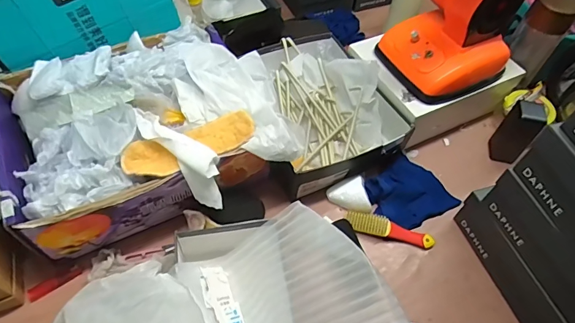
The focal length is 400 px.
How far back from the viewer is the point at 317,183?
2.397 ft

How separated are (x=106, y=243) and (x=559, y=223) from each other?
2.177 feet

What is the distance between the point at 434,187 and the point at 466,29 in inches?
11.31

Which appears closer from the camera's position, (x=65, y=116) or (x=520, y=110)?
(x=65, y=116)

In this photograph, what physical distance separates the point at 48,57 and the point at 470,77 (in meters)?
0.757

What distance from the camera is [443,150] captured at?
0.854 meters

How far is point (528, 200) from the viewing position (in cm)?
56.5

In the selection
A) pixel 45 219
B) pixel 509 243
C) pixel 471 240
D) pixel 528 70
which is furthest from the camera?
pixel 528 70

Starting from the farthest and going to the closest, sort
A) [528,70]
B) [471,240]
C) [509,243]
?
[528,70]
[471,240]
[509,243]

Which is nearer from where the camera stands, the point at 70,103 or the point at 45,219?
the point at 45,219

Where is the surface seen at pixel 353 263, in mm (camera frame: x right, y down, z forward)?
(89, 138, 547)

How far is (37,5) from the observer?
647mm

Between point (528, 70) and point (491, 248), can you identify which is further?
point (528, 70)

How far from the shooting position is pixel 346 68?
0.818 meters

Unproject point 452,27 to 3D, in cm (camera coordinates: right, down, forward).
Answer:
(29.9, -24.3, 73.4)

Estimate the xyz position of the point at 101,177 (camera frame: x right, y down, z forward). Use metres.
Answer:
(-0.265, 0.022, 0.575)

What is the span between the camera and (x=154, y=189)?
59.4 centimetres

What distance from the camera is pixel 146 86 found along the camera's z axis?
0.675m

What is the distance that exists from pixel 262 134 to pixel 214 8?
1.310ft

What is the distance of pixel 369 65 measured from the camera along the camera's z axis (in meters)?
0.795

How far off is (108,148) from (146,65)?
0.550ft

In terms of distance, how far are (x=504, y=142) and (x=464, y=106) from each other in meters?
0.108

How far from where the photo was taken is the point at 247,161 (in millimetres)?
699
